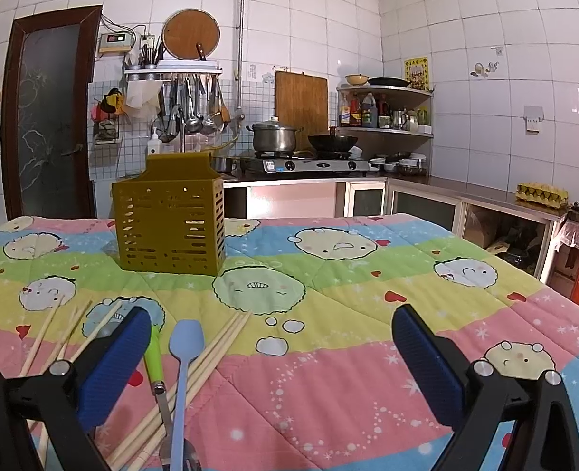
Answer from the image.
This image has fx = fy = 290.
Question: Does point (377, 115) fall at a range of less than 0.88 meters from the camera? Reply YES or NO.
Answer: NO

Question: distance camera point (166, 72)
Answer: Approx. 1.39 meters

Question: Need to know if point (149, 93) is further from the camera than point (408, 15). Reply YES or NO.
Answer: NO

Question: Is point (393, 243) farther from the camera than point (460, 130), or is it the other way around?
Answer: Point (460, 130)

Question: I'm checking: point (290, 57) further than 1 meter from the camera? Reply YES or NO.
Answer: YES

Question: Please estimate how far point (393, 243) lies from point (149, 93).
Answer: Approx. 1.48 meters

